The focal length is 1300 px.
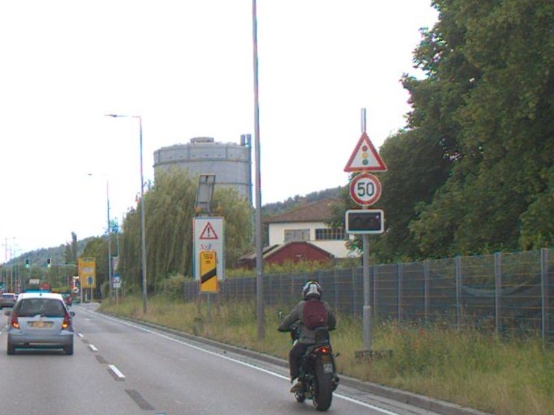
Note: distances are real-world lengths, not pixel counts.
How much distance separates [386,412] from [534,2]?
56.9 ft

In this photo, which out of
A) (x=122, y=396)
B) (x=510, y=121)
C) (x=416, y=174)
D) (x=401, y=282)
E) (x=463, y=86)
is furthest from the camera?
(x=416, y=174)

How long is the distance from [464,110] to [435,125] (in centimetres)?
1148

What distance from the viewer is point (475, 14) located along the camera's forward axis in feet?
117

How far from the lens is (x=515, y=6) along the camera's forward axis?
3228 cm

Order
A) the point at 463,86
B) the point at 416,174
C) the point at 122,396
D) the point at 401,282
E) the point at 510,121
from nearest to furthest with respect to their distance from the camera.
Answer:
the point at 122,396 < the point at 510,121 < the point at 401,282 < the point at 463,86 < the point at 416,174

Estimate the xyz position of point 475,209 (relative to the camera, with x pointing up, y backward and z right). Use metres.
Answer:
(-0.08, -34.66, 5.04)

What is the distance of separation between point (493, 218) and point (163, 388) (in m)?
15.3

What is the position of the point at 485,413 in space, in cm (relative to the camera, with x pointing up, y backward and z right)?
(-241, -1627, 252)

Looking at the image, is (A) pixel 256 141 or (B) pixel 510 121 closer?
(B) pixel 510 121

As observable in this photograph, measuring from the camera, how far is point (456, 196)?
35010 millimetres

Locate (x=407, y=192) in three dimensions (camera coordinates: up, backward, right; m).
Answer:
(0.50, -49.12, 4.71)

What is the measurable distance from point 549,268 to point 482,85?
8.88m

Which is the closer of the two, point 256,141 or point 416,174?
point 256,141

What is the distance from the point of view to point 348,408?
18148mm

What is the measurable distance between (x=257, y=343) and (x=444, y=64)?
11.3 meters

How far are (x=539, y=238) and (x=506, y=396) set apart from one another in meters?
12.1

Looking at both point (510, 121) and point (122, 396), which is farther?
point (510, 121)

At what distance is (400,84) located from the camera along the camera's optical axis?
42.9 meters

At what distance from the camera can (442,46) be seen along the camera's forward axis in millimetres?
48854

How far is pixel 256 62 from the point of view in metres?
36.1

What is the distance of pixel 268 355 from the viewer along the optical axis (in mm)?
31162

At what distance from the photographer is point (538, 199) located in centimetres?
3278
